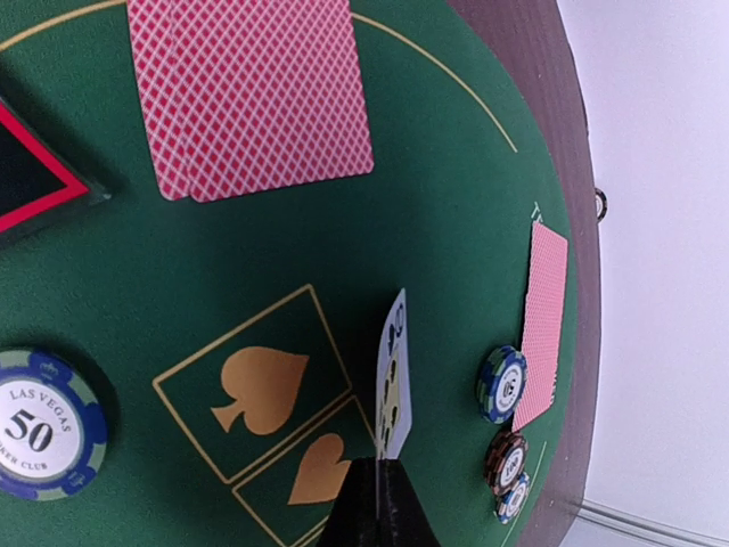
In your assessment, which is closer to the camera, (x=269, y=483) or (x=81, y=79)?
(x=81, y=79)

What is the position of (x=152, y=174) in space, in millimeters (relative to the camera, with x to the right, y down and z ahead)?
(-54, -24, 83)

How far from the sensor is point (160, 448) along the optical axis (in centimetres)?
8.8

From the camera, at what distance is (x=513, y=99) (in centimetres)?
19.4

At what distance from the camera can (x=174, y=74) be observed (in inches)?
3.23

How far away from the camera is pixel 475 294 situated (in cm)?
17.9

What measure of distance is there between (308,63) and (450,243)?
93mm

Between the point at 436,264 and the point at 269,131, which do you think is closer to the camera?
the point at 269,131

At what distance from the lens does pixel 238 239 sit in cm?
10.1

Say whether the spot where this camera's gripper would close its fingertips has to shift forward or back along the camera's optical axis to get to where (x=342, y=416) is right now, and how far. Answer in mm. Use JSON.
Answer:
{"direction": "forward", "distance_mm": 39}

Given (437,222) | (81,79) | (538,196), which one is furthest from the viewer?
(538,196)

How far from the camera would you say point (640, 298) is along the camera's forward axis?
35.2cm

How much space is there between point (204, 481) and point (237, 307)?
5.5cm

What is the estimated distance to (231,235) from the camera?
0.100 meters

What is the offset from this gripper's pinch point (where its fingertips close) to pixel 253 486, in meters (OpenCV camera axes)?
(-0.039, 0.015, 0.016)

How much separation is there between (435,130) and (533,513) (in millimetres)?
365

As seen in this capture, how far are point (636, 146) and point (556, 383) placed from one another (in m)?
0.233

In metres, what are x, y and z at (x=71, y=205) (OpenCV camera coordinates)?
(-0.064, -0.014, 0.064)

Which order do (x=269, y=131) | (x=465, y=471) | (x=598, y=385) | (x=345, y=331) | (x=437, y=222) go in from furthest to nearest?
(x=598, y=385)
(x=465, y=471)
(x=437, y=222)
(x=345, y=331)
(x=269, y=131)

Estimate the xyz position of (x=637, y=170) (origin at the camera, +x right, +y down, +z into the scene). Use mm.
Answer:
(258, -97, 304)

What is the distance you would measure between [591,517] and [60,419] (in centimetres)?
76.5

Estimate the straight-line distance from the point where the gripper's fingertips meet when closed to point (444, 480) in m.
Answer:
0.112

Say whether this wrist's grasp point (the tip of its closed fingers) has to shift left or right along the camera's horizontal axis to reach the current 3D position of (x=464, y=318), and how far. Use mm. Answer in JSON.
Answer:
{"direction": "right", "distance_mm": 42}

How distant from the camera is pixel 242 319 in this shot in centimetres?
10.3

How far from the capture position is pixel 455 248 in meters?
0.165

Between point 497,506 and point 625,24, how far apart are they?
0.412 m
